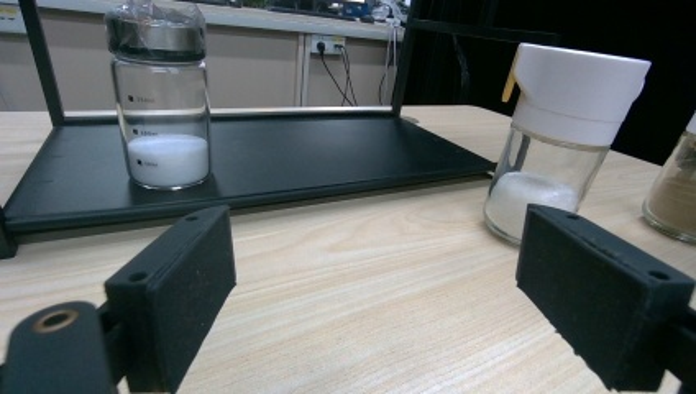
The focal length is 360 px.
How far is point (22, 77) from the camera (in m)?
1.242
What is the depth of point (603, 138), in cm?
20.7
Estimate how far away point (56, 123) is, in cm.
32.9
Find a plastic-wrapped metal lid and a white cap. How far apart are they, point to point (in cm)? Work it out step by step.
Plastic-wrapped metal lid: pixel (155, 33), depth ≈ 20.3 cm
White cap: pixel (581, 86), depth ≈ 19.4 cm
Offset in the image plane ≈ 24.2 cm
Depth offset = 20.3 − 19.4 = 0.9 cm
Distance = √(offset in the image plane² + depth offset²) = √(24.2² + 0.9²) = 24.2 cm
